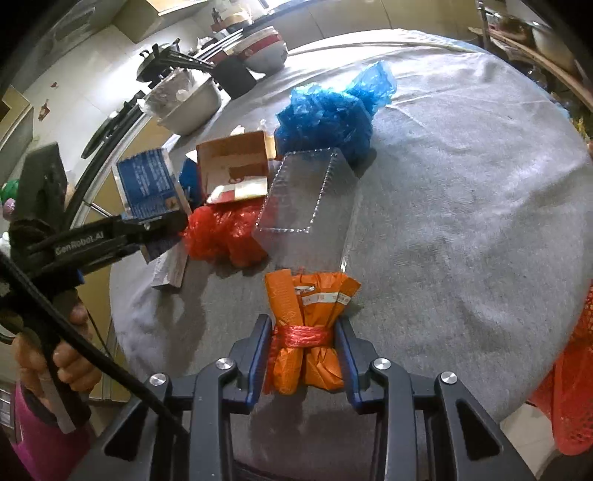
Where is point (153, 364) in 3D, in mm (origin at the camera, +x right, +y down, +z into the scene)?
(-159, 112, 191)

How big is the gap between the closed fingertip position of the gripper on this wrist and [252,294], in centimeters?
5.5

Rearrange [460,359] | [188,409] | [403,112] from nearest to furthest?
1. [188,409]
2. [460,359]
3. [403,112]

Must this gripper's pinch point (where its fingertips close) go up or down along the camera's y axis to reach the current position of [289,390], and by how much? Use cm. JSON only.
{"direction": "down", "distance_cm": 2.3}

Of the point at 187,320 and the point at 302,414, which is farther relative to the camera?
the point at 187,320

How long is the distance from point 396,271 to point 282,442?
132mm

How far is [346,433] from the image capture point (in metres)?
0.102

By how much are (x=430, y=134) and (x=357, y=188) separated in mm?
90

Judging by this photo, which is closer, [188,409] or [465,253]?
[188,409]

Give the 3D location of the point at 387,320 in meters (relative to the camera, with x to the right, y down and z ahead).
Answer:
(0.049, 0.034, 0.120)

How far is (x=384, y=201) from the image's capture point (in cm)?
14.9

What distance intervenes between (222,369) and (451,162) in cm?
19.4

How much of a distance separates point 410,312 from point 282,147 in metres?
0.137

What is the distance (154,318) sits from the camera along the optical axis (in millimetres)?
218

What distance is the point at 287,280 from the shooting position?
113mm

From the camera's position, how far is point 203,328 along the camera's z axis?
178 mm

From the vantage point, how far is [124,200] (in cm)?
12.9

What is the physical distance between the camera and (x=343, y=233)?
14.6 centimetres

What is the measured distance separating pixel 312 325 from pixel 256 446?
10.5 cm

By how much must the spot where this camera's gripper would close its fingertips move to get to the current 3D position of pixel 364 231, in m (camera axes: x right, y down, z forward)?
(0.042, -0.056, 0.019)

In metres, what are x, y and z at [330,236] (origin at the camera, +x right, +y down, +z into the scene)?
(0.018, -0.015, 0.135)

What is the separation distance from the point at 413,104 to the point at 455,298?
0.199m

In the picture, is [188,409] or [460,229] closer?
[188,409]

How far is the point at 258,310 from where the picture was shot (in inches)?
6.34

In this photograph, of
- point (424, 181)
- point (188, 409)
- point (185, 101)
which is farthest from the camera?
point (185, 101)

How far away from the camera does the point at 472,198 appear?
0.118 metres

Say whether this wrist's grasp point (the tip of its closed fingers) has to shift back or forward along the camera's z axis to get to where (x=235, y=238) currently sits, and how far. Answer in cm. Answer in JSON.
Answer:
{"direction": "forward", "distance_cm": 2.4}
